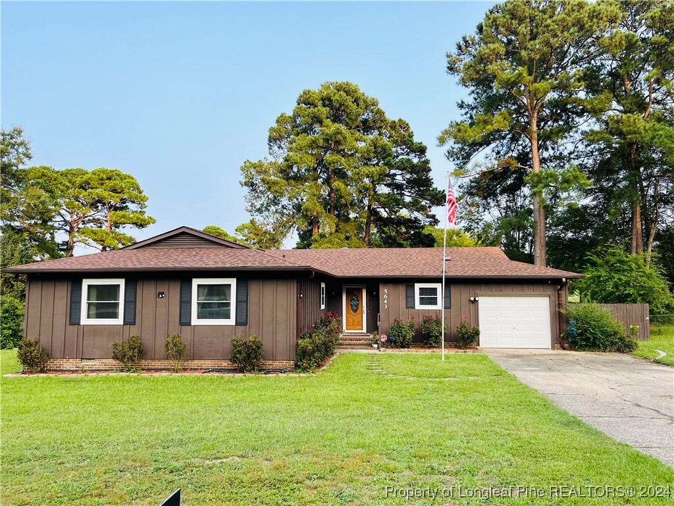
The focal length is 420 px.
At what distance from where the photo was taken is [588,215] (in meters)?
24.8

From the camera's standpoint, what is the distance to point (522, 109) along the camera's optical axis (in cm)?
2355

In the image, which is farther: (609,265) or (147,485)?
(609,265)

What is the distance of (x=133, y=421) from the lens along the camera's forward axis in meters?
5.51

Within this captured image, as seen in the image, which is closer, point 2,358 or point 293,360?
point 293,360

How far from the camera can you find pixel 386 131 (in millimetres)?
30078

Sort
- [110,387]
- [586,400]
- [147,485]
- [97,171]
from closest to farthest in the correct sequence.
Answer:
[147,485], [586,400], [110,387], [97,171]

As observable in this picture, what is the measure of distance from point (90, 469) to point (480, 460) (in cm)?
364

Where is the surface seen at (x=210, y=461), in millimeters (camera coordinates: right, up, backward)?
(-1216, -2000, -4074)

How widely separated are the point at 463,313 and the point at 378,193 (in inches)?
603

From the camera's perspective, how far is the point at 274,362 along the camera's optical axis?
9.87 m

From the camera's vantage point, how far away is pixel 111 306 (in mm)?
10344

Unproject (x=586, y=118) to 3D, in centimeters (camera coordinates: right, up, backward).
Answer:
(1377, 744, -2345)

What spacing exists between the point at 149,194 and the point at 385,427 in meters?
28.6

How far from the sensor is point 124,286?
10359mm

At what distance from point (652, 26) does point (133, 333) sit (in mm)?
26192

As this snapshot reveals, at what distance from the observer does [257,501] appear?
3.29m

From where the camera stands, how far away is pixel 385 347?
1380 cm

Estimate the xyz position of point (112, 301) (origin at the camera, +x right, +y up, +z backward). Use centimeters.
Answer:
(-546, -118, -1034)

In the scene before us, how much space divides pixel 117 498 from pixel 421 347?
1143 cm

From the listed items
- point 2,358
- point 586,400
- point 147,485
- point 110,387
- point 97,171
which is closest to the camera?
point 147,485

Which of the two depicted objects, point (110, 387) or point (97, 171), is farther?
point (97, 171)

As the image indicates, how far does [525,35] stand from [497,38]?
67.7 inches
